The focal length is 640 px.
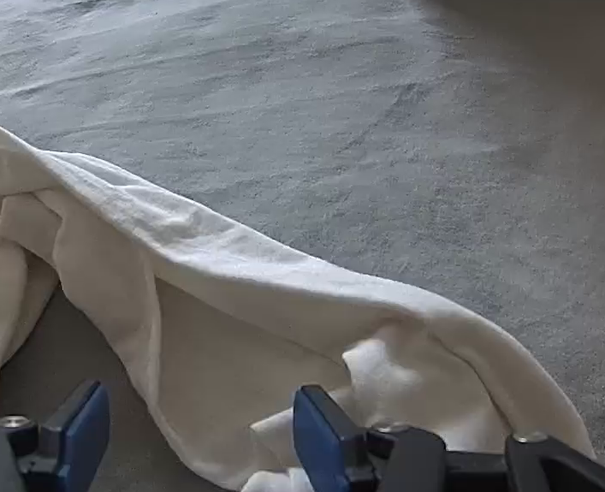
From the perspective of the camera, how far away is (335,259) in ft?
0.794

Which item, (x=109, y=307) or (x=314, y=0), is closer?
(x=109, y=307)

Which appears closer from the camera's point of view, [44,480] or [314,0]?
[44,480]

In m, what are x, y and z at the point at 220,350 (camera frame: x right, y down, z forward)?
(-0.023, 0.030, 0.181)

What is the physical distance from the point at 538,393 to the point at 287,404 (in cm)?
6.8

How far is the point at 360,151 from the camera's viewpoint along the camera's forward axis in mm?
286

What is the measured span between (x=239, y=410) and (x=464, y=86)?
21.1cm

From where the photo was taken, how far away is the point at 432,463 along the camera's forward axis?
8.7cm

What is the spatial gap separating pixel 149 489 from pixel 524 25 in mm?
318

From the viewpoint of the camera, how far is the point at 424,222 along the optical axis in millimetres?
250

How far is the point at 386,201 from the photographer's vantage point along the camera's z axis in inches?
10.28

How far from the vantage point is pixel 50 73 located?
379mm

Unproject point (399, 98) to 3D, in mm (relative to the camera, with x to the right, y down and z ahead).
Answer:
(49, -72, 309)

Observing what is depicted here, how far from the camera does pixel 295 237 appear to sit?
0.825ft

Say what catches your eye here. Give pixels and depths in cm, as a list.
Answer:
- grey bed [280, 34]: 36.6 cm

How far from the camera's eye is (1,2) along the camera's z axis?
484 mm

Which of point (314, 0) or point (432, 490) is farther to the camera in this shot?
point (314, 0)

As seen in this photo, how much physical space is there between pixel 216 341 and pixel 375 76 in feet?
0.640
